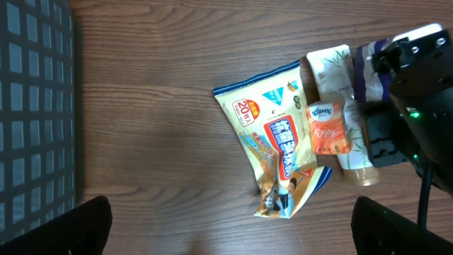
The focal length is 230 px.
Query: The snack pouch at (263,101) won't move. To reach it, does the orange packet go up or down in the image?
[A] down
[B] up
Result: B
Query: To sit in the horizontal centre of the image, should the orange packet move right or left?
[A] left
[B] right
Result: A
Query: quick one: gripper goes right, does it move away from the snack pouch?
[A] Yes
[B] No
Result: B
